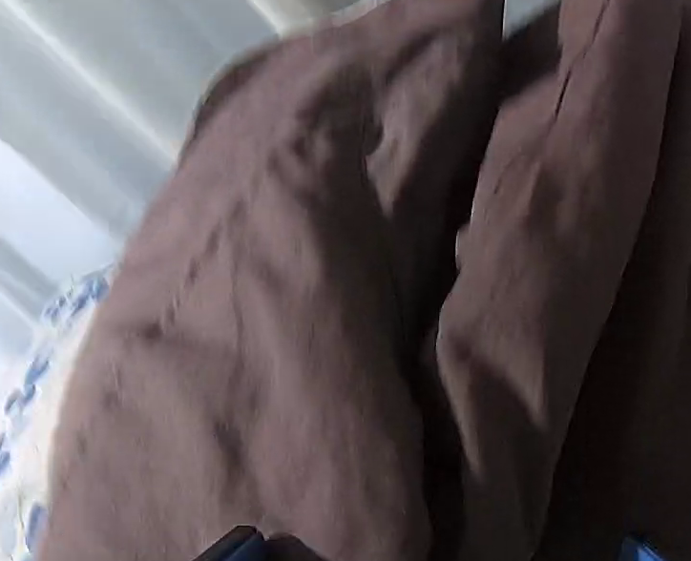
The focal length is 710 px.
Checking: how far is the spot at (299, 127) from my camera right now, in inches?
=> 10.3 in
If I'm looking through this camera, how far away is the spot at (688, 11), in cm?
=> 23.5 cm
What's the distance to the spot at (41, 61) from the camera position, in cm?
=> 67.6 cm
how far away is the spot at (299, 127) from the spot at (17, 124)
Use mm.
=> 606 mm
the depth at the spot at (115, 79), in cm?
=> 68.0 cm
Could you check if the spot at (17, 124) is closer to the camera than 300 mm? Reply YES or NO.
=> NO
